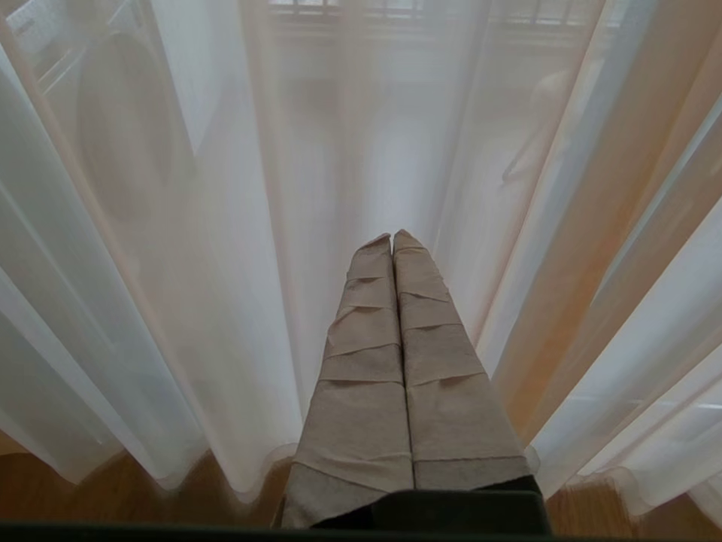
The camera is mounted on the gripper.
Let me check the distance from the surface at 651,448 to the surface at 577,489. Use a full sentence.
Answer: The segment joining the surface at 651,448 and the surface at 577,489 has a length of 22.3 cm.
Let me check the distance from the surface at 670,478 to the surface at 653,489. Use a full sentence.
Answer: The segment joining the surface at 670,478 and the surface at 653,489 has a length of 5.8 cm.
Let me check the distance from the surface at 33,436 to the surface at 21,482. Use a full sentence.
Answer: The segment joining the surface at 33,436 and the surface at 21,482 has a length of 22.2 cm.
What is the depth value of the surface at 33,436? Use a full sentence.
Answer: In this image, the depth of the surface at 33,436 is roughly 96.7 cm.
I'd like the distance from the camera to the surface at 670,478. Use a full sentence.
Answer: The surface at 670,478 has a depth from the camera of 98.8 cm.
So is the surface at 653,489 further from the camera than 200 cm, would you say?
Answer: No.
